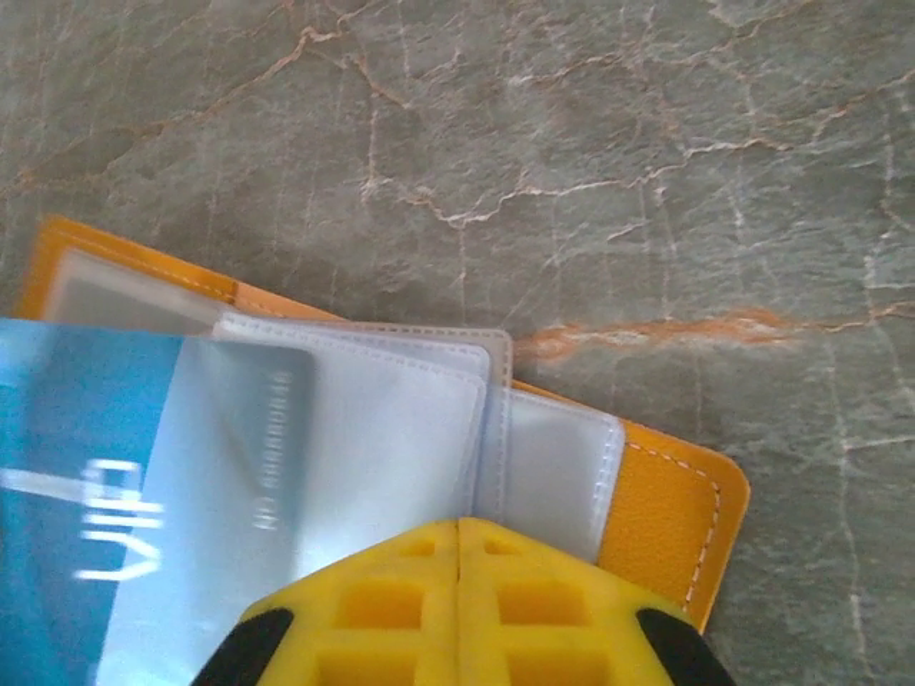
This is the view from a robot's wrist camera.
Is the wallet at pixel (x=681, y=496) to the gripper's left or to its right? Right.
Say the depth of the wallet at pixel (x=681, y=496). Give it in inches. 3.3 in.
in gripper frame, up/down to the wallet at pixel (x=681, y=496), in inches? 0.6 in up.
